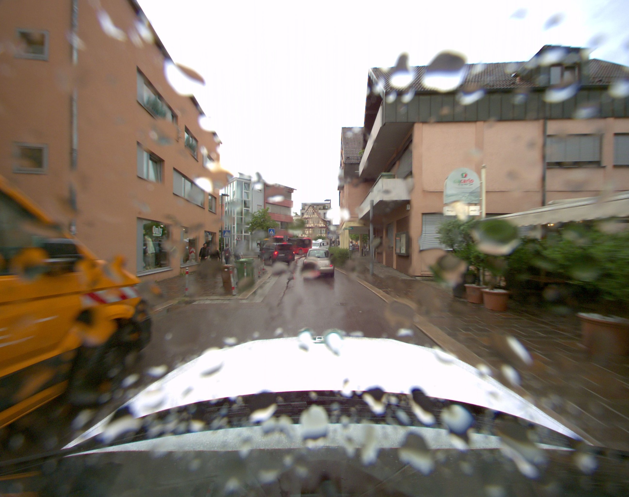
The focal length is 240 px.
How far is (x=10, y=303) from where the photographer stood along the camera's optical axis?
1.69 meters

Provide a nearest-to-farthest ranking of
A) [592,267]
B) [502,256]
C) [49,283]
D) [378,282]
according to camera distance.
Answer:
[49,283]
[592,267]
[502,256]
[378,282]

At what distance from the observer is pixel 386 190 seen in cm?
1139

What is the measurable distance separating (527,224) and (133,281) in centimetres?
690

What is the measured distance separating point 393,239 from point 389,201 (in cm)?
347

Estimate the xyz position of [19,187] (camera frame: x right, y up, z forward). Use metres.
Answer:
(-2.32, 0.46, 1.82)

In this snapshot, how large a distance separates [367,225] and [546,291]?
570 inches

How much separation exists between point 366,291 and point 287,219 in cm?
3927

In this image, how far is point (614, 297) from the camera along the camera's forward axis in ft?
9.49

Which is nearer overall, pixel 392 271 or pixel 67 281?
pixel 67 281

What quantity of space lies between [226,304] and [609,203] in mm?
10078

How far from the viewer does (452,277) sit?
23.9 ft

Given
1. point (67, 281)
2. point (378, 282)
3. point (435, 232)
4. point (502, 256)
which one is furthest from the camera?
point (378, 282)

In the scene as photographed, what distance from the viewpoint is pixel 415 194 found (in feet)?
35.9

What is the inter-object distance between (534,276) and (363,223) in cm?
1438

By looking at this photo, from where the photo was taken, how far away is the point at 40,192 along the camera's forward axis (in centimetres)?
191

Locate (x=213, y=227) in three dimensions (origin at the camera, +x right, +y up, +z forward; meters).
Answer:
(-8.40, 1.58, 18.73)

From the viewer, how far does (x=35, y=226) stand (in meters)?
1.93

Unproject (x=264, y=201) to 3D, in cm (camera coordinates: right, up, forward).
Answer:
(-970, 810, 4190)

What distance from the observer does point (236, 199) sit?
39155 mm

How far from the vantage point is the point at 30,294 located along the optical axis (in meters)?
1.87

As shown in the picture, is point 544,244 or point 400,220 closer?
point 544,244

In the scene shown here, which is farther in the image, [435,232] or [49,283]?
[435,232]
